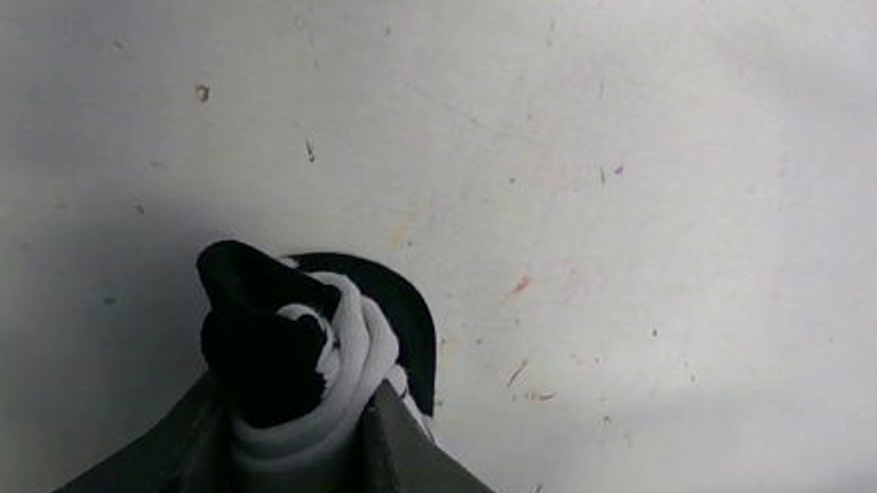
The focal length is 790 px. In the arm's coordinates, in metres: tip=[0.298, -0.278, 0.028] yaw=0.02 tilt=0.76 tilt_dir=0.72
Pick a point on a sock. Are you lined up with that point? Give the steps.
Sock: at (307, 331)
Where the gripper would land if lowered vertically: (254, 352)
Error right in the picture ≈ -0.008 m (as if seen from straight overhead; perspective puts the point's pixel right of the landing spot)
Error up in the picture ≈ 0.020 m
Picture right, in the arm's axes = (cos(yaw), sin(yaw)) = (cos(0.02), sin(0.02)) = (1.000, 0.020)
Picture up, in the arm's axes = (-sin(yaw), cos(yaw)) = (-0.020, 1.000)
Move = error right * picture right + error up * picture up = -0.008 * (1.000, 0.020) + 0.020 * (-0.020, 1.000) = (-0.008, 0.020) m
Target = tip + move = (0.298, -0.278) + (-0.008, 0.020) = (0.290, -0.258) m
Length of the move = sqrt((-0.008)^2 + 0.020^2) = 0.022 m
Lined up (within 0.02 m)? 0.022 >= 0.02, so no
